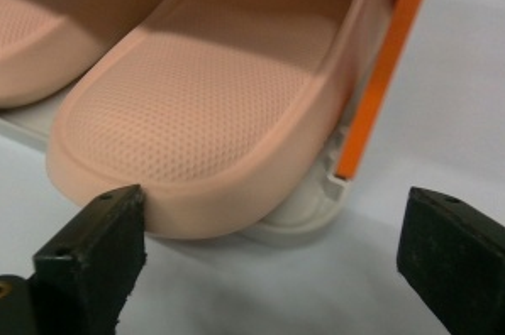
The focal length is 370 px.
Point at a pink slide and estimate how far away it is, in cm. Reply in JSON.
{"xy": [197, 117], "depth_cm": 12.0}
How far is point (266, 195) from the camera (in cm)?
12.0
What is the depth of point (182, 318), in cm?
12.1
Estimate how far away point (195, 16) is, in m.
0.154
